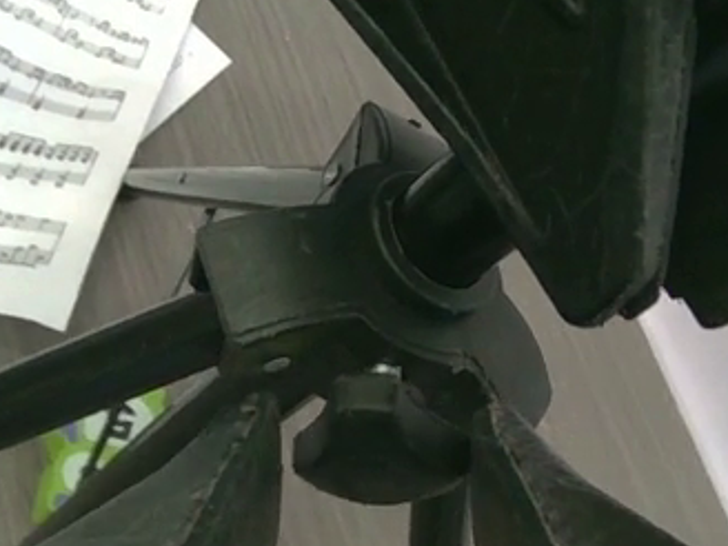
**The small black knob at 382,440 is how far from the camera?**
0.149 m

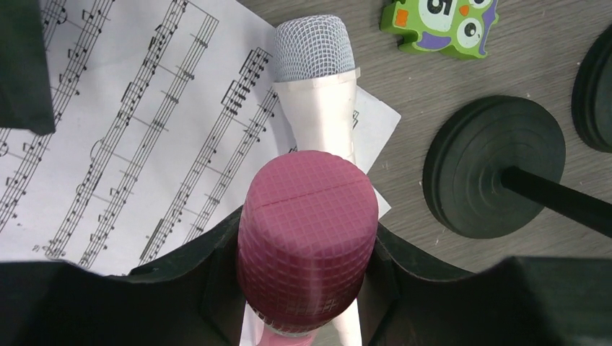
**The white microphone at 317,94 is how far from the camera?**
0.158 m

